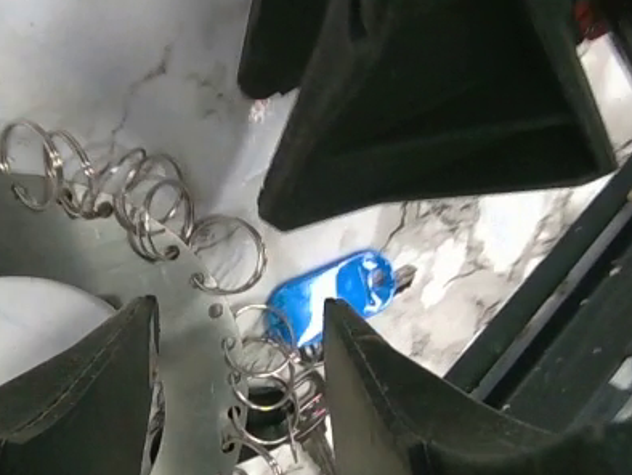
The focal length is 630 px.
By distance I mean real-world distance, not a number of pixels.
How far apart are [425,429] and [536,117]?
65 mm

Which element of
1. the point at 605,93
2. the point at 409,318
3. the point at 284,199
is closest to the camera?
the point at 284,199

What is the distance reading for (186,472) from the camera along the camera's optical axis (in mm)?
197

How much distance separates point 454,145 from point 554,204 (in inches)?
5.93

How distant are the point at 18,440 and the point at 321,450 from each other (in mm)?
168

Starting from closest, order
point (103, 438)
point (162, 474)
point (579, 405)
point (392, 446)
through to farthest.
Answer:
point (392, 446)
point (103, 438)
point (162, 474)
point (579, 405)

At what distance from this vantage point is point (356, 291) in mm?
216

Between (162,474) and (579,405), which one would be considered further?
(579,405)

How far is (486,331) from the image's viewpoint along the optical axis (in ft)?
0.85

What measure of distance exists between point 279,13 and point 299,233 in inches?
2.84

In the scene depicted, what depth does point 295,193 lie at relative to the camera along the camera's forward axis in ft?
0.47

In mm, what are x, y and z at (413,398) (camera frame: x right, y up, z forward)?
(13, -22, 88)

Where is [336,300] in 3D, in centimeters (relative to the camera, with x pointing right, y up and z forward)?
(0.4, -1.5, 14.6)

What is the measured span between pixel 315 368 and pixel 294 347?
0.50 inches

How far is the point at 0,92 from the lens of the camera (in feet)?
0.50

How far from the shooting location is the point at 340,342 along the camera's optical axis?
0.12m

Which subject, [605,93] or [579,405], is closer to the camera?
[605,93]

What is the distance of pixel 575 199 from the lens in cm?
27.0

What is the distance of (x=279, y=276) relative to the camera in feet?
0.67

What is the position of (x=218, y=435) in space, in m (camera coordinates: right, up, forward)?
(-0.031, -0.063, 0.199)

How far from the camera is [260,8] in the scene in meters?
0.16

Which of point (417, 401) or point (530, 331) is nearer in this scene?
point (417, 401)
